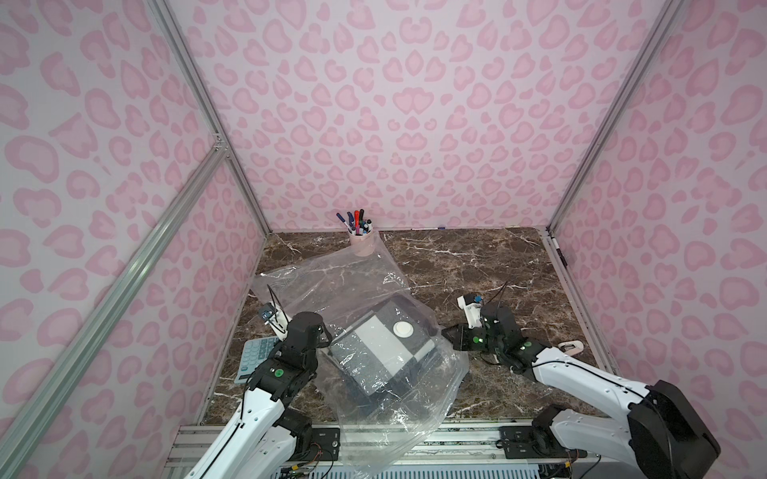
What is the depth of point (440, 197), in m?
1.155
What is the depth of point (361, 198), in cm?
115.9
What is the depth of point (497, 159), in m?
1.035
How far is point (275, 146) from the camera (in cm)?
99.3
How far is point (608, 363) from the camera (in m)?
0.912
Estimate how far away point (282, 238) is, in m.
1.215
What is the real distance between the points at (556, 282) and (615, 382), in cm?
63.4
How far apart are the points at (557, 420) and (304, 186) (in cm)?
103.0
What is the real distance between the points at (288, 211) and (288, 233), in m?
0.092
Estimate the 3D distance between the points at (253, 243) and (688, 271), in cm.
135.6
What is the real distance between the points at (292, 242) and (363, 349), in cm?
60.8
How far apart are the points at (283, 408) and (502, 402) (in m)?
0.582
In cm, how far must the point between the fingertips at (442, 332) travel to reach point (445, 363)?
8.5
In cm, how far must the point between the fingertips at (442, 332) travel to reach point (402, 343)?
12.1
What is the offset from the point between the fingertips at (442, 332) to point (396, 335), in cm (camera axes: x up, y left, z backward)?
0.3, 12.7, 4.1
